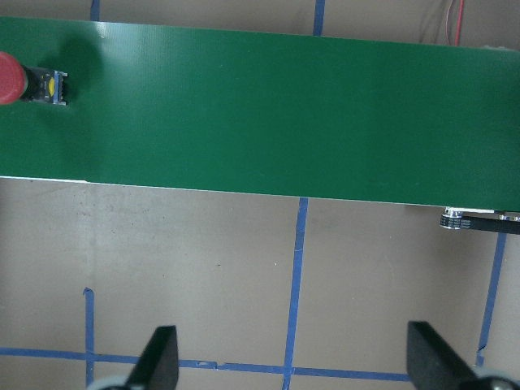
**Where does the red cap located at <11, 71> sit laterally compared with the fingertips? Tell me briefly.**
Estimate: 8.0 inches to the left.

**How far should the end effector advance along its axis to be level with the red cap located at <11, 71>? Tell me briefly.**
I'd say 5.4 inches.

**From what the wrist cam shows, up or down to be dead-on the red cap located at <11, 71>? Tell me briefly.**
Go up to aim at the red cap located at <11, 71>.

